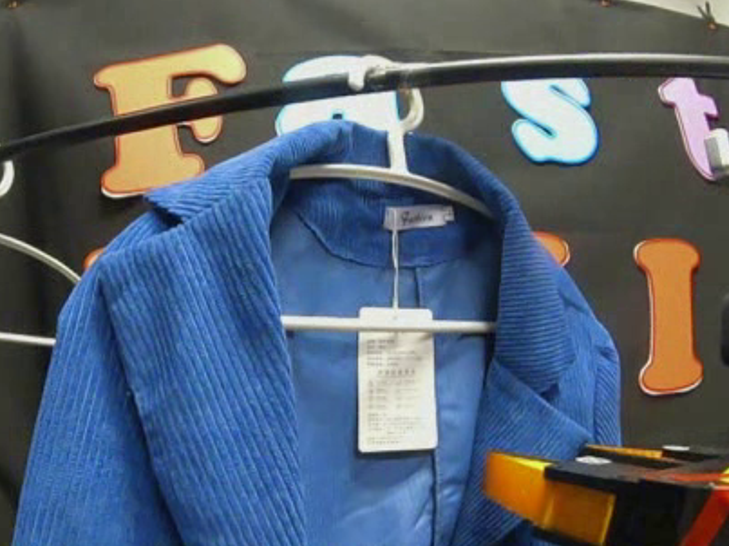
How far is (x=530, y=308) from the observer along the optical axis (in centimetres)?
32.5

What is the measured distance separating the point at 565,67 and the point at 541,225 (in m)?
0.612

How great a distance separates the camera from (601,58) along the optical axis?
362 millimetres

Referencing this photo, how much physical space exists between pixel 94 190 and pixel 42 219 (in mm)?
117

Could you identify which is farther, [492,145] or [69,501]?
[492,145]

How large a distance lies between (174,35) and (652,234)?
39.41 inches

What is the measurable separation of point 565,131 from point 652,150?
0.581 feet

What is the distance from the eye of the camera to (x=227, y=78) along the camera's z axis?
3.363ft

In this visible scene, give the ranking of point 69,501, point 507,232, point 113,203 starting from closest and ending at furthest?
point 69,501, point 507,232, point 113,203

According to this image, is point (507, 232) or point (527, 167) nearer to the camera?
point (507, 232)

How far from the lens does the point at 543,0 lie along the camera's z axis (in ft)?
3.549

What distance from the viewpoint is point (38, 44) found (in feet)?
3.283

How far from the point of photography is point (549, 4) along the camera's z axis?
42.36 inches

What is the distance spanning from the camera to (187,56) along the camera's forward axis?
103.0cm

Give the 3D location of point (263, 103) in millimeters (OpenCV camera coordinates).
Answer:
(-67, -139, 397)

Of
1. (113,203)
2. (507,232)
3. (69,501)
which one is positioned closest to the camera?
(69,501)

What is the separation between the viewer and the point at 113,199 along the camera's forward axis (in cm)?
93.3

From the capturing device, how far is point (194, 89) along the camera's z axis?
3.328 ft

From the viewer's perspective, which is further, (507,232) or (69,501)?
(507,232)

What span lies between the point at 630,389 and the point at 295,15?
3.320 ft

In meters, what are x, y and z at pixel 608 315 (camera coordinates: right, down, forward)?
(0.418, 0.072, 0.913)

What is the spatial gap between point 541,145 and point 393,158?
2.392 ft

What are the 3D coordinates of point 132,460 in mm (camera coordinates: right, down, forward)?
(-102, 99, 237)
